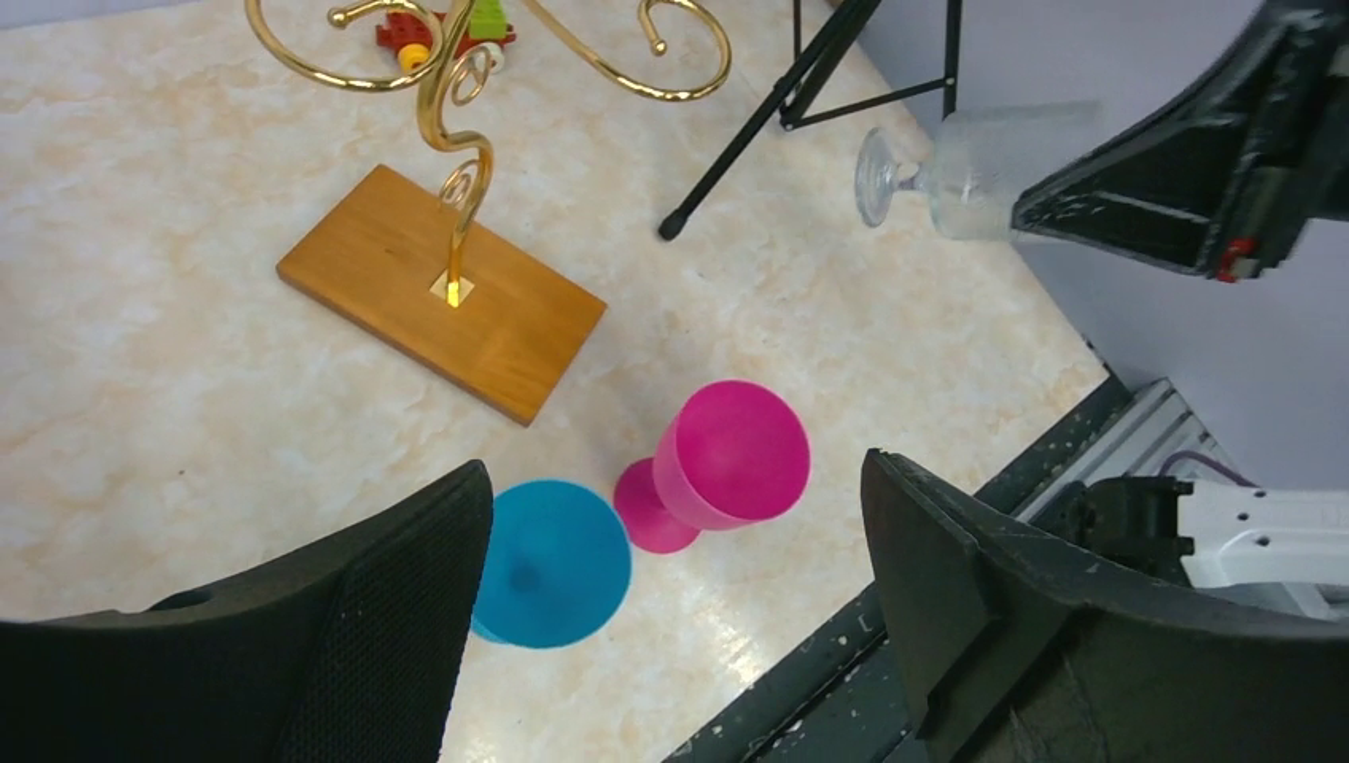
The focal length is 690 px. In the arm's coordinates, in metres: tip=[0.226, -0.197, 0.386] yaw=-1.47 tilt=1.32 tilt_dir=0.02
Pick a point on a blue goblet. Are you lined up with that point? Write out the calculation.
Blue goblet: at (549, 560)
Spot straight below the gripper: (548, 598)
Error right in the image ≈ -0.001 m
Error up in the image ≈ 0.019 m
Image right, in the arm's axes = (cos(yaw), sin(yaw)) = (cos(-1.47), sin(-1.47)) = (0.101, -0.995)
Image up, in the arm's axes = (-sin(yaw), cos(yaw)) = (0.995, 0.101)
Move = error right * image right + error up * image up = -0.001 * (0.101, -0.995) + 0.019 * (0.995, 0.101) = (0.019, 0.003) m
Goal = tip + move = (0.226, -0.197) + (0.019, 0.003) = (0.245, -0.194) m
Length of the move = sqrt(0.019^2 + 0.003^2) = 0.019 m
Lined up (within 0.02 m)? 0.019 < 0.02, so yes
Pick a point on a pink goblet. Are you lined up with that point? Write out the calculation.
Pink goblet: at (729, 453)
Spot straight below the gripper: (548, 598)
Error right in the image ≈ 0.102 m
Error up in the image ≈ 0.090 m
Image right, in the arm's axes = (cos(yaw), sin(yaw)) = (cos(-1.47), sin(-1.47)) = (0.101, -0.995)
Image up, in the arm's axes = (-sin(yaw), cos(yaw)) = (0.995, 0.101)
Move = error right * image right + error up * image up = 0.102 * (0.101, -0.995) + 0.090 * (0.995, 0.101) = (0.100, -0.092) m
Goal = tip + move = (0.226, -0.197) + (0.100, -0.092) = (0.326, -0.289) m
Length of the move = sqrt(0.100^2 + (-0.092)^2) = 0.136 m
Lined up (within 0.02 m)? 0.136 >= 0.02, so no
